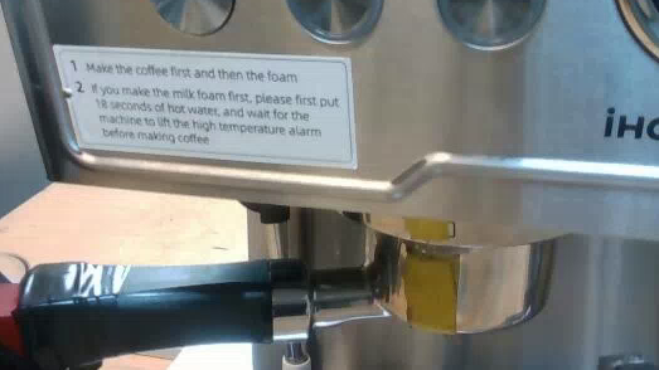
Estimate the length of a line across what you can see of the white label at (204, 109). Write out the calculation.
Actual size: about 2.4 cm
Edge pixels: (203, 157), (207, 53)
Apparent size = sqrt((207 - 203)^2 + (157 - 53)^2) = 104 px
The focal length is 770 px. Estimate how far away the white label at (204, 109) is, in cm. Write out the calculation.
Depth = focal length * actual size / apparent size = 770 * 2.4 / 104 = 17.8 cm
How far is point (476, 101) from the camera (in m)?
0.154
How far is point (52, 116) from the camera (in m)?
0.184
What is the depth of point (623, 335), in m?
0.300
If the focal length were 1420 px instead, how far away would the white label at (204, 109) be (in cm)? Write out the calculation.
Depth = focal length * actual size / apparent size = 1420 * 2.4 / 104 = 32.8 cm
